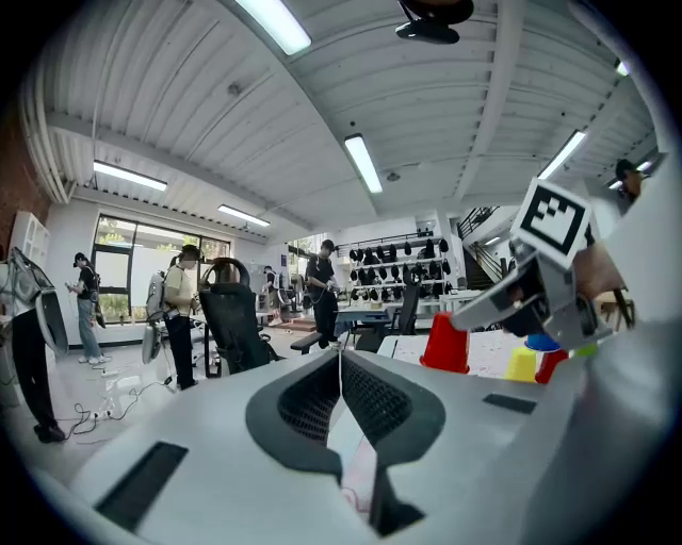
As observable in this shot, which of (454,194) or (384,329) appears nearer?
(384,329)

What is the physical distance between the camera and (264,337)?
0.83 meters

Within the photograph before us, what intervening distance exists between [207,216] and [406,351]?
474.5cm

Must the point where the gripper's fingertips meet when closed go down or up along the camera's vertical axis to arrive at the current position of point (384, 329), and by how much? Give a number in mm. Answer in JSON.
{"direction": "down", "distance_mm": 396}

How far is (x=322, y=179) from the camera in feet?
8.41

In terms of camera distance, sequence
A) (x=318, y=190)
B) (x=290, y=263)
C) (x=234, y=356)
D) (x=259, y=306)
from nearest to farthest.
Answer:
(x=234, y=356)
(x=318, y=190)
(x=259, y=306)
(x=290, y=263)

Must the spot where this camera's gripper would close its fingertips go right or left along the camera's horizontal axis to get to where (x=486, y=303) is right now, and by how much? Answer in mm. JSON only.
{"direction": "right", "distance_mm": 142}

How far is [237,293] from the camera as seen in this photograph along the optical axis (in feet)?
1.90

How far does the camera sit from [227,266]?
69.6 centimetres

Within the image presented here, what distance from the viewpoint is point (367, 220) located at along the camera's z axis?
3.93m

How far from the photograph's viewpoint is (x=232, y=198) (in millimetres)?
2527

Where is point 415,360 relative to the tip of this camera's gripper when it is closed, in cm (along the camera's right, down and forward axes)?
(19.6, 18.3, 27.1)

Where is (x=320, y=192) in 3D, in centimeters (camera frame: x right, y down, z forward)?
(-37.1, -158.0, 294.2)

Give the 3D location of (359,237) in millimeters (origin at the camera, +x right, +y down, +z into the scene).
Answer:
(709, -1223, 5517)

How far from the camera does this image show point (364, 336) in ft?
5.50

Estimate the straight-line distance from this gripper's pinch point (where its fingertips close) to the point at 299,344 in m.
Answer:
0.80

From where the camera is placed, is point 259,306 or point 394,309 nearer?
point 394,309

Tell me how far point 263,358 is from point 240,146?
8.102 ft

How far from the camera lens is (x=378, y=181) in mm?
2169

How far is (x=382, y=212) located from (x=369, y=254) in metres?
1.29

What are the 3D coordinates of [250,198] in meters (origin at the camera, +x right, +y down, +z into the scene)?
(-1.670, -1.412, 2.676)

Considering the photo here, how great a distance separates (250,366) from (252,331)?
0.707 feet

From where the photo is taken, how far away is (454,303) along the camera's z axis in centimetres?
270.1

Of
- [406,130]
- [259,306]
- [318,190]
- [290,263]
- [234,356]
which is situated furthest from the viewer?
[290,263]

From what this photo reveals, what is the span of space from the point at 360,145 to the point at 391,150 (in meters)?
0.76

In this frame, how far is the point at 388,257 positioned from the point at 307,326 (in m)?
2.52

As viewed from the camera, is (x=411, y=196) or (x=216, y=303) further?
(x=411, y=196)
